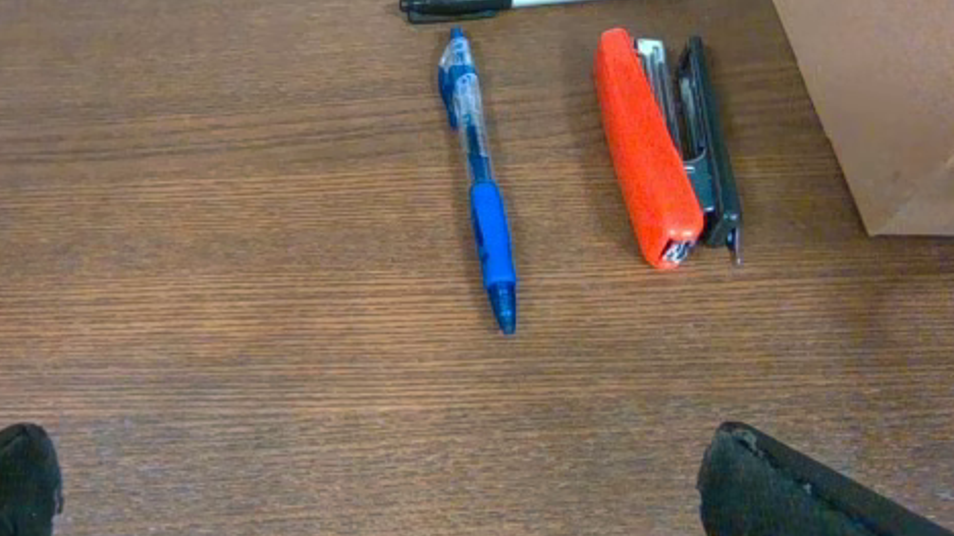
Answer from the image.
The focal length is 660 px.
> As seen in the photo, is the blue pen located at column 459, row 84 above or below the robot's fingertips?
Above.
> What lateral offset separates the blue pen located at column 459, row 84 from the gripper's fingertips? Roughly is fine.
Right by 30mm.
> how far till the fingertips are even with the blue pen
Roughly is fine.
~198mm.
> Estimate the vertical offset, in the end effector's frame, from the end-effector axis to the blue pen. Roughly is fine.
Up by 3mm.
